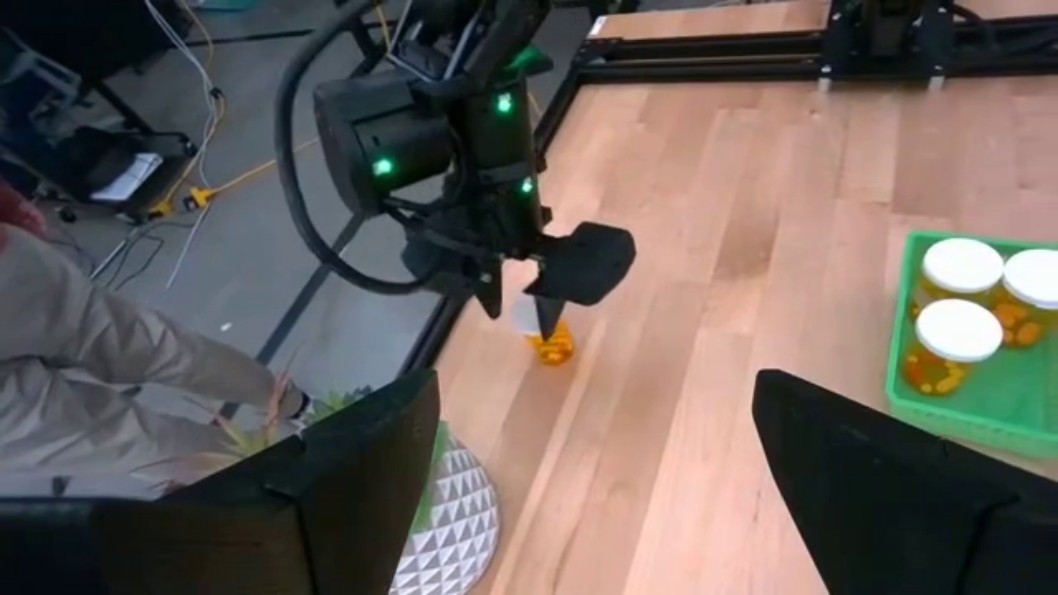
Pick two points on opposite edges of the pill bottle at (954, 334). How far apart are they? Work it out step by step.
Physical size: about 7.3 cm
Edge pixels: (907, 382), (981, 308)
Size in the image = sqrt((981 - 907)^2 + (382 - 308)^2) = 105 px
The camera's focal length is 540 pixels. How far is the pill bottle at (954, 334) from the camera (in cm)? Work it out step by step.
Depth = focal length * physical size / size in the image = 540 * 7.3 / 105 = 37.5 cm
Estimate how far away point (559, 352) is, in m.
0.50
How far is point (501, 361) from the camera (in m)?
0.52
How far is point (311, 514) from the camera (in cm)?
6.6
